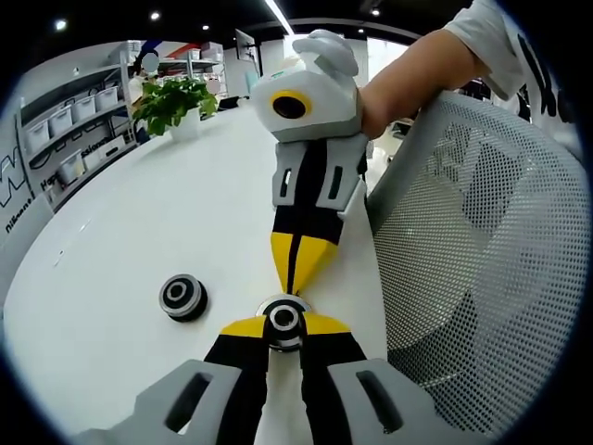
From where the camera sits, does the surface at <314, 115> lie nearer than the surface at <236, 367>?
no

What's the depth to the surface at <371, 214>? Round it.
0.26 m

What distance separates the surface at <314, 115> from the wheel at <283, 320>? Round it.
0.14 m

